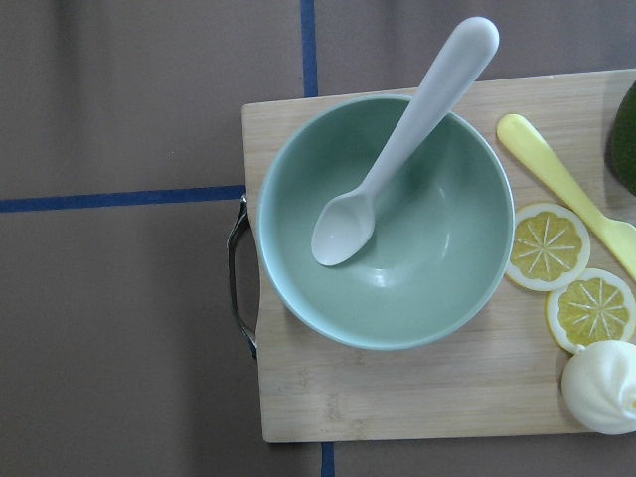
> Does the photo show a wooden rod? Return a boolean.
false
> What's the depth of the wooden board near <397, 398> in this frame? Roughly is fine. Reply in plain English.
Somewhere near 0.32 m.
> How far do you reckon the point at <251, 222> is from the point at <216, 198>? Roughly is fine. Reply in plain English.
Around 0.04 m.
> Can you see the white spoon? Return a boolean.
true
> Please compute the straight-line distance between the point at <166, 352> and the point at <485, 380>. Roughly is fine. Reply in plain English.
Around 0.23 m, point to point.
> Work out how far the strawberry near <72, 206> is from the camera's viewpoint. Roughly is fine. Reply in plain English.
I can't find the strawberry in this picture.
